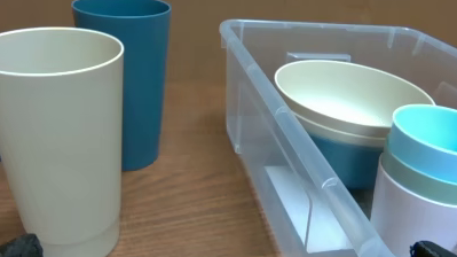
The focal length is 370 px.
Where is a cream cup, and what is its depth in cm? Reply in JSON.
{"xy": [55, 143], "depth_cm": 21.9}
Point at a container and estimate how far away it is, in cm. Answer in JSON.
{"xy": [318, 26], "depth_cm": 47.4}
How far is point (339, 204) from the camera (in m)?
0.181
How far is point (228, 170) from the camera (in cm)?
41.7
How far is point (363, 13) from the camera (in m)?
0.627
